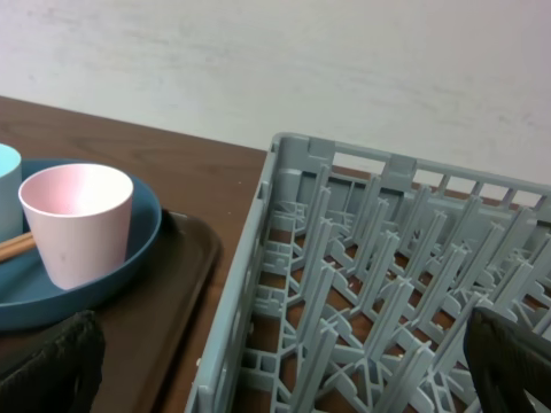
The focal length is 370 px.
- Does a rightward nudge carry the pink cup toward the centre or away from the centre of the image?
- Toward the centre
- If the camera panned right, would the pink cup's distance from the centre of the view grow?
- Yes
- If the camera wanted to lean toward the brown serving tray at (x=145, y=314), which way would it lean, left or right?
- Left
